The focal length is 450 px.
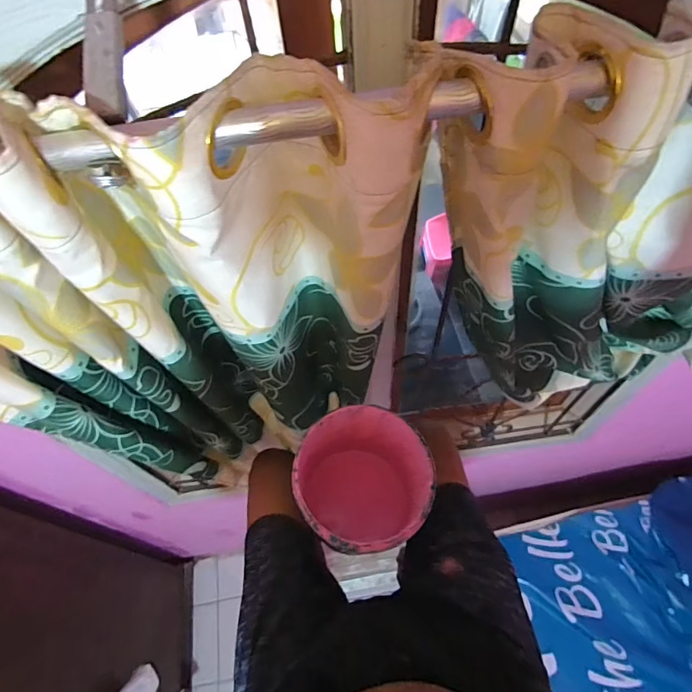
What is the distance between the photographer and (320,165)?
349 mm

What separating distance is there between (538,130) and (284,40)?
1.318 ft

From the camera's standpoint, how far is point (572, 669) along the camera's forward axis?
1.45m

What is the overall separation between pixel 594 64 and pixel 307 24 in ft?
1.21

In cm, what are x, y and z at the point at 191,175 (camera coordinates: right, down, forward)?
(-9.8, -10.9, 27.4)

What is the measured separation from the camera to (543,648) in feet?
4.87

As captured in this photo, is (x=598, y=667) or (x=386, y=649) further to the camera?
(x=598, y=667)

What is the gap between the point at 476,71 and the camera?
0.896 ft

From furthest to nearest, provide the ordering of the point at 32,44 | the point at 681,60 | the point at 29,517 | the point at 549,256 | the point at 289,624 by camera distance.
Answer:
the point at 29,517 > the point at 289,624 > the point at 549,256 > the point at 32,44 > the point at 681,60

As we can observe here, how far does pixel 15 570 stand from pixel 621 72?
145.0 cm

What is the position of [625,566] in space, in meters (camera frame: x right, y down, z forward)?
(0.934, 0.729, 1.571)

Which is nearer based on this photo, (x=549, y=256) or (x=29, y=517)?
(x=549, y=256)

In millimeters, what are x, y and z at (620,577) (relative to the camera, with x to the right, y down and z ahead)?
(908, 761, 1559)

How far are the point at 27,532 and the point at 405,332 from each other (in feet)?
3.51

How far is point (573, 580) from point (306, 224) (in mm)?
1634

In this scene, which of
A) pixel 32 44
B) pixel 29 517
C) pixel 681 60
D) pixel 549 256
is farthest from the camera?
pixel 29 517

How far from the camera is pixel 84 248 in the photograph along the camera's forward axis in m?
0.31

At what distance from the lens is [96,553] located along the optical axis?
4.551 feet

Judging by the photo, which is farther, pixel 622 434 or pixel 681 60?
pixel 622 434

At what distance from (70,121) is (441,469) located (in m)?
0.58

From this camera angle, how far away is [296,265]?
47.4cm

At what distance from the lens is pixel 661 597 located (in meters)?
1.52

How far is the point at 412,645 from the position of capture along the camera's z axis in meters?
0.47
